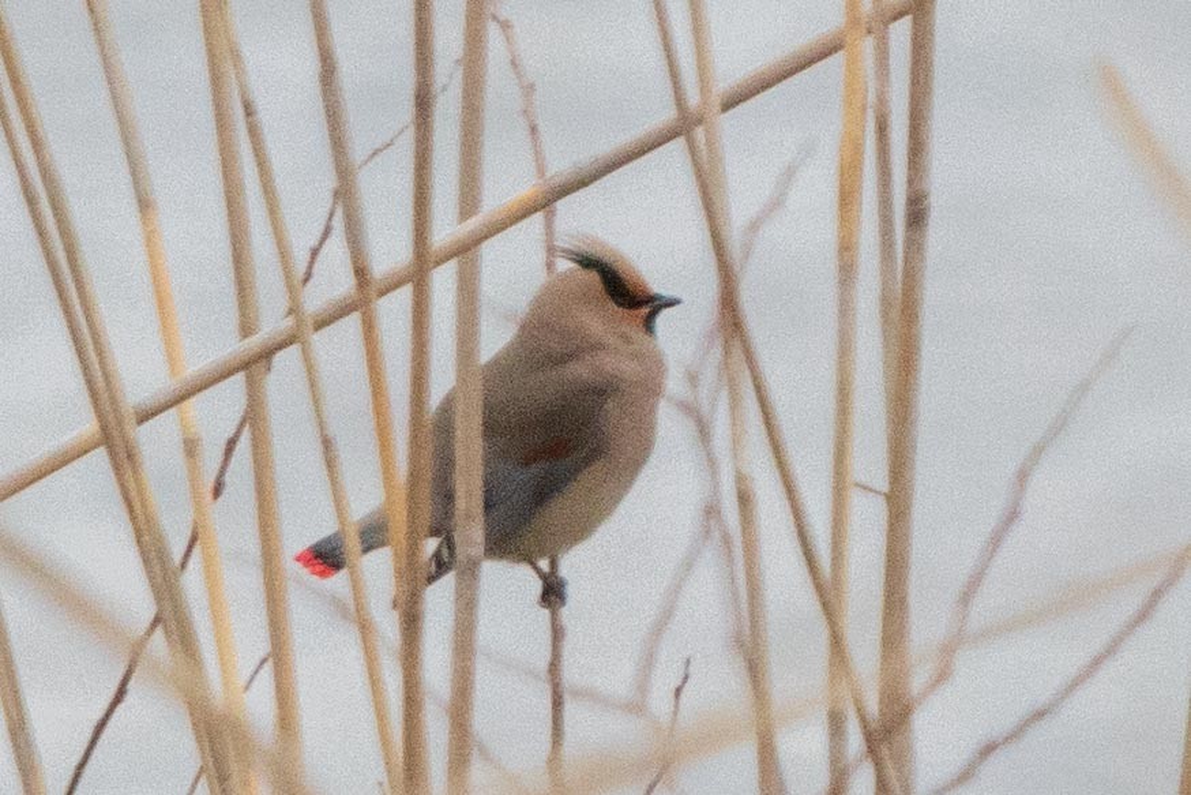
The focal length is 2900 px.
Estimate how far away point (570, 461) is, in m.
1.056
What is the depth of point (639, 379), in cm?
109.0
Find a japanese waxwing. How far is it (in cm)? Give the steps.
Position in the image: (551, 419)
Opposite edges: (431, 580), (646, 282)
Apparent size = √((646 - 431)² + (580 - 282)²) = 367 px
Real size ≈ 13.5 cm
Distance from the camera = focal length · real size / apparent size = 2900 · 13.5 / 367 = 106.7 cm
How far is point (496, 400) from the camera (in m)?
1.084
